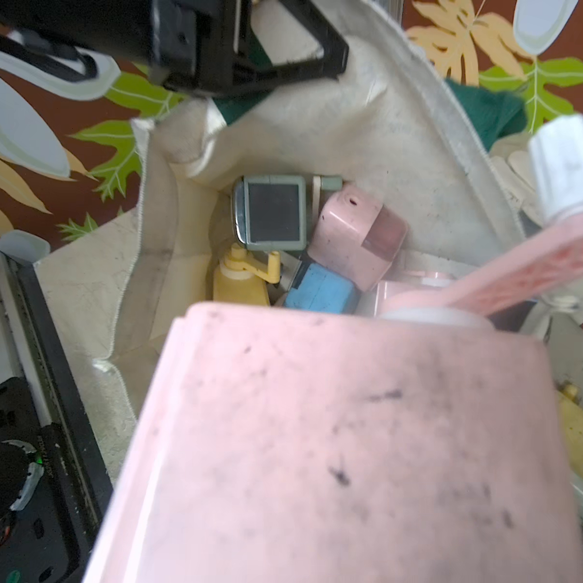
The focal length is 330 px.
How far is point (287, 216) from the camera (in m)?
0.27
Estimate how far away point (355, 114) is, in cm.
21.7
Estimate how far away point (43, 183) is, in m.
0.43
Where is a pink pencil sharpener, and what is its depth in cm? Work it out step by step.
Pixel: (358, 237)
Endpoints: (320, 214), (392, 260)
Apparent size = sqrt((392 - 320)^2 + (260 - 214)^2) = 85 px
Real size: about 7.6 cm
Distance from the camera = focal length * real size / apparent size = 330 * 7.6 / 85 = 29.5 cm
